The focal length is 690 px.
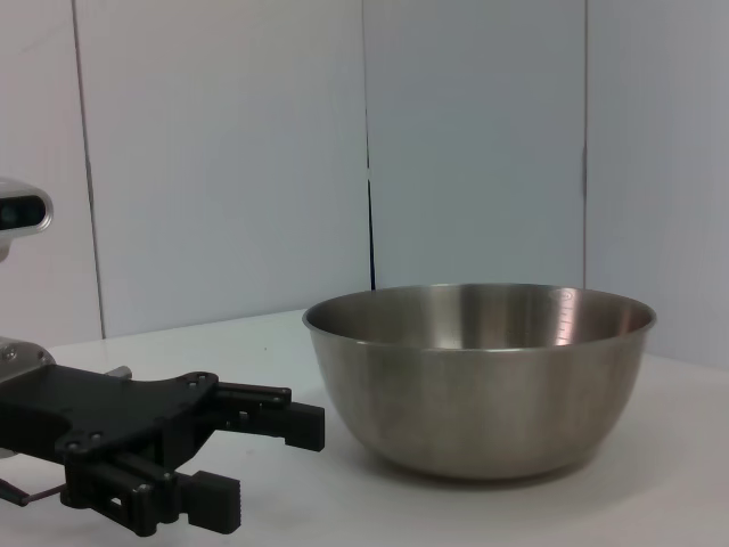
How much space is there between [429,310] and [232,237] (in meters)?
0.444

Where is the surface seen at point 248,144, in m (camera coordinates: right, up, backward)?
(-0.164, 0.175, -0.921)

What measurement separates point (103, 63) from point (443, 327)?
1.736 feet

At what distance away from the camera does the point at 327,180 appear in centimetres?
99.9

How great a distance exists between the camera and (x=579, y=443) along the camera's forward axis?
394mm

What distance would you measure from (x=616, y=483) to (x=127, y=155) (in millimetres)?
662

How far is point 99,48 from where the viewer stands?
79.8 cm

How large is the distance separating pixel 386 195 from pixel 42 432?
75.4cm

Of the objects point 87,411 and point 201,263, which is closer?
point 87,411

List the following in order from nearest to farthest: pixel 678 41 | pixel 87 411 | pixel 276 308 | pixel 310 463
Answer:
pixel 87 411
pixel 310 463
pixel 678 41
pixel 276 308

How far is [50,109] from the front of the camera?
0.777 metres

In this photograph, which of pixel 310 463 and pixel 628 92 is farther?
pixel 628 92

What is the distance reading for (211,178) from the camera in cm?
89.5

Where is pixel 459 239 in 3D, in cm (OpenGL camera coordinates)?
(11.4, 4.6, -89.6)

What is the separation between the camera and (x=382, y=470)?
0.438 metres

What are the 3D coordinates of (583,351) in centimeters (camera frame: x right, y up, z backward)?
(10.9, -4.0, -35.9)

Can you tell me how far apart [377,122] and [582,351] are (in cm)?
70.6

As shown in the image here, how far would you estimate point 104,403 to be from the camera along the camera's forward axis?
1.024 ft

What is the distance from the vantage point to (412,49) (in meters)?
0.909

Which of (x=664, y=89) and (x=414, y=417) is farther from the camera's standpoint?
(x=664, y=89)

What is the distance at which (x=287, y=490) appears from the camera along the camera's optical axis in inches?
16.40

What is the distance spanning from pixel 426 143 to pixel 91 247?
0.439m

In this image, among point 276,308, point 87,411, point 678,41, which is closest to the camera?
point 87,411
